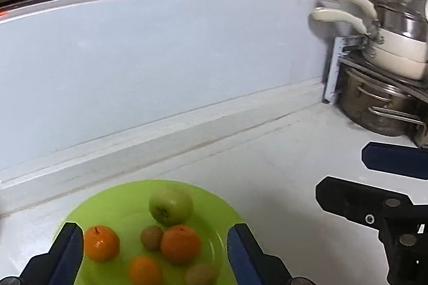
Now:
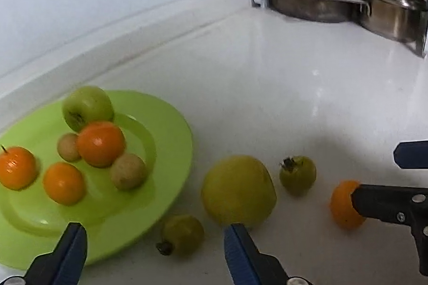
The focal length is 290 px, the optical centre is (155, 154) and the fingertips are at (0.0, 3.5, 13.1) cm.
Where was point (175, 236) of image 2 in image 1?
out of view
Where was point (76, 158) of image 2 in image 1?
[155, 249]
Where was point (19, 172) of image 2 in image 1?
[104, 249]
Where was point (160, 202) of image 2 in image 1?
out of view
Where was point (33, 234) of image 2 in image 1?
out of view
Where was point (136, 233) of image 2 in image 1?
out of view
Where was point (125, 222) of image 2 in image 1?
out of view
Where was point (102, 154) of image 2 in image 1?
[180, 255]
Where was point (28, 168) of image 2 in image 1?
[112, 248]
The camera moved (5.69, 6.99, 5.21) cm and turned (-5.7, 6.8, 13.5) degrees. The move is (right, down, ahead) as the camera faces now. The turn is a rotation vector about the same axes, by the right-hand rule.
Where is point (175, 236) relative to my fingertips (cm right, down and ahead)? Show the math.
Same point in image 1: out of view, so can't triangulate
Estimated depth ≈ 17.6 cm
Right of the camera ≈ 1.3 cm
Down from the camera ≈ 5.1 cm
From the fingertips = (right, down, depth) - fingertips = (1.3, 5.1, 17.6) - (0.0, 3.5, 13.1) = (1.3, 1.6, 4.5) cm
Between the fingers? no
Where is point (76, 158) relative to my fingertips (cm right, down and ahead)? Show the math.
Same point in image 1: (155, 249)
Lens distortion: small
Without the rotation = (155, 249) rotated by (5.7, -6.8, -13.5) degrees = (140, 220)
Shift in x = 140 - 76 = 64 px
Pixels from centre = 140 - 155 = -15 px
Depth = (focal length * move right - pixels from centre * move ahead) / shift = (290 * 5.69 - (-15) * 5.21) / 64 = (1650.1 - (-78.15)) / 64 = 1728.25 / 64 = 27.0 cm
Right of the camera ≈ -7.5 cm
Down from the camera ≈ 0.3 cm
From the fingertips = (right, down, depth) - fingertips = (-7.5, 0.3, 27.0) - (0.0, 3.5, 13.1) = (-7.5, -3.2, 13.9) cm
Between the fingers? no
